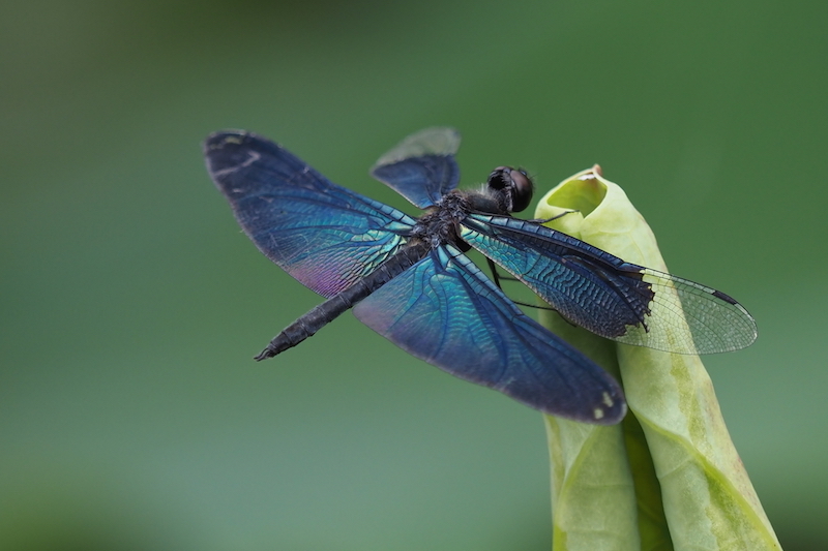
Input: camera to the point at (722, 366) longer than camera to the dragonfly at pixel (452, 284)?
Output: Yep.
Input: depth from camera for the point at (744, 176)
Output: It's about 19.2 cm away.
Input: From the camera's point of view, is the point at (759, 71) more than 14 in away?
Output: Nope.
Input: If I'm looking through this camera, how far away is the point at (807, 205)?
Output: Depth: 18.5 cm.
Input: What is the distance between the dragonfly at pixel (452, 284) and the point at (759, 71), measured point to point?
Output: About 8.9 cm, straight-line.
